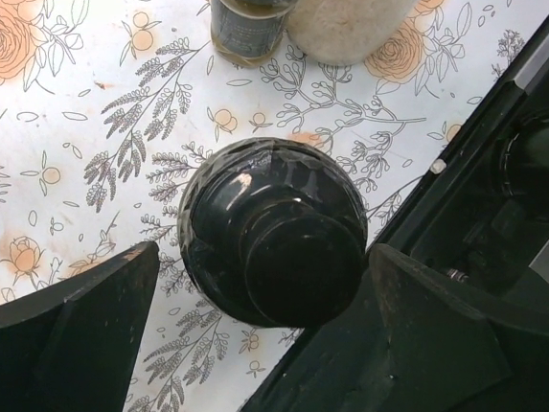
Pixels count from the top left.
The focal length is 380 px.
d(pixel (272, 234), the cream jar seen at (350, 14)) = 13.0 centimeters
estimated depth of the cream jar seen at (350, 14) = 16.5 centimeters
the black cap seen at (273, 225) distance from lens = 7.8 centimeters
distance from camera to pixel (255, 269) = 7.6 centimeters
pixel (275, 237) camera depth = 7.6 centimeters
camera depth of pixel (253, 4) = 13.1 centimeters
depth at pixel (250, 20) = 14.7 centimeters
